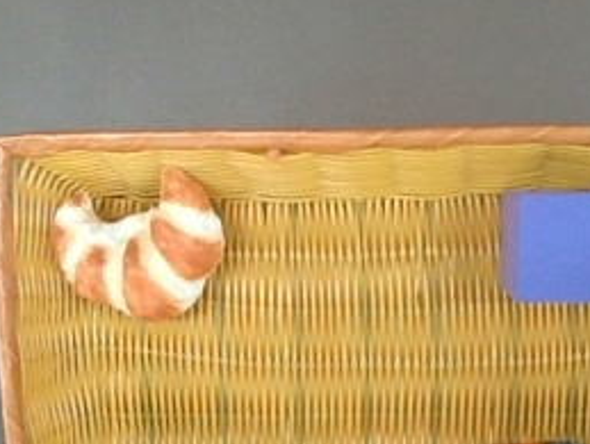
Say the depth of the point at (x=44, y=89). (in meters) Digits only. Answer: 0.571
I want to know how far the point at (x=267, y=233) is from the camera. (in meters) Digits only. Answer: 0.553
Give the depth of the point at (x=37, y=358) relative to the camera. (in meters) Digits only. Answer: 0.531
what is distance of the point at (x=454, y=17) to the camera
(in meters) Digits only. Answer: 0.542
Depth of the point at (x=406, y=103) from the viewer? (in meters) Digits only. Answer: 0.546
